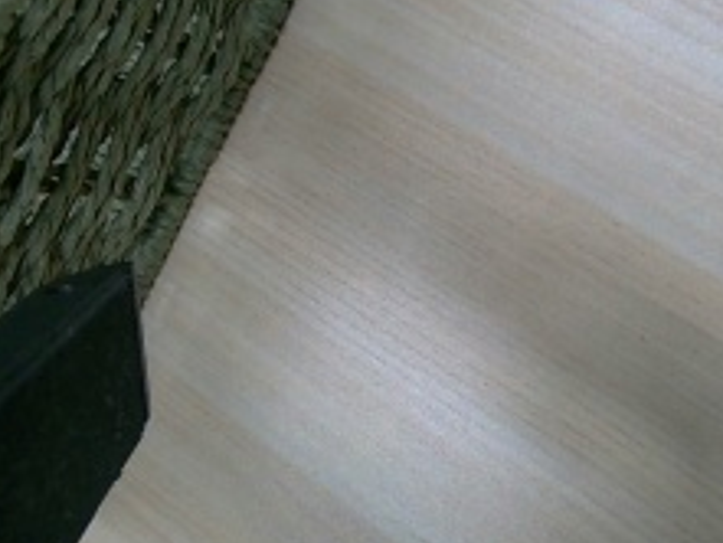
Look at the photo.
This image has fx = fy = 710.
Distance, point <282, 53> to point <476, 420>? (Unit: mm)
90 millimetres
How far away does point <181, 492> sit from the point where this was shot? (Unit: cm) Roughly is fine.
17 centimetres
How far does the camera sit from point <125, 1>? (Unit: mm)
117 millimetres
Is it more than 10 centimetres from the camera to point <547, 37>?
Yes
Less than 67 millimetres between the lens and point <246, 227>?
No
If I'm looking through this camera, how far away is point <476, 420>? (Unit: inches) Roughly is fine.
6 inches
